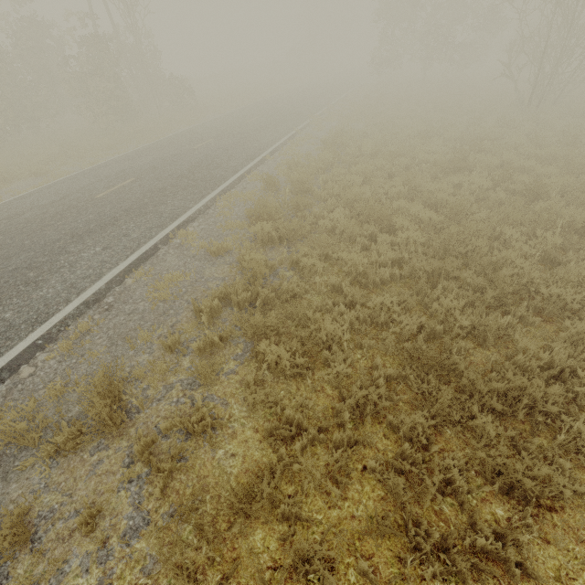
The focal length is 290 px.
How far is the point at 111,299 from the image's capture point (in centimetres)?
577

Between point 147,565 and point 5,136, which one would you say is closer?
point 147,565

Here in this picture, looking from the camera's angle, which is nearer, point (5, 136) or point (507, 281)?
point (507, 281)

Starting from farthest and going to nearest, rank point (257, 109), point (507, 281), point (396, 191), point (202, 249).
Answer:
point (257, 109) → point (396, 191) → point (202, 249) → point (507, 281)

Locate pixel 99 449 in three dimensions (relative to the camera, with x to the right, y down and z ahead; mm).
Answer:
(-2361, 1915, 3572)

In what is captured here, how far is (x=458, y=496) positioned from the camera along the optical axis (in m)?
3.01

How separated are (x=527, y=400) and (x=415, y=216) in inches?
208

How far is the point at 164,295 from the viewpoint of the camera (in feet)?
18.4

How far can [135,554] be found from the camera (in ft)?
9.26

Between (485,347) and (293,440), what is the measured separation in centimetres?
330

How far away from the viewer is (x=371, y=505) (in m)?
3.13

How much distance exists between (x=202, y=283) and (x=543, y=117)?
17739 millimetres

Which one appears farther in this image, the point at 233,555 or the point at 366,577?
the point at 233,555

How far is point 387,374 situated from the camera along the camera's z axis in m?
4.11

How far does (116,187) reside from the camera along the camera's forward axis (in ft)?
33.0

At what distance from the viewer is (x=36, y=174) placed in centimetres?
1266

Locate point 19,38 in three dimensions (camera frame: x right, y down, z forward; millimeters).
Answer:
(-15931, -14810, 17078)

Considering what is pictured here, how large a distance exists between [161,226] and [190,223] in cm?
76

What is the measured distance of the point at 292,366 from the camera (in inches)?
169

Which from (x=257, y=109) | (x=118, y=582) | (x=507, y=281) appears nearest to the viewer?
(x=118, y=582)

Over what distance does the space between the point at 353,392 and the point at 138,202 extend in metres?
8.61

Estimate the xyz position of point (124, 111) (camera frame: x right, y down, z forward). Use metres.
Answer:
(-11.24, -12.09, 19.59)
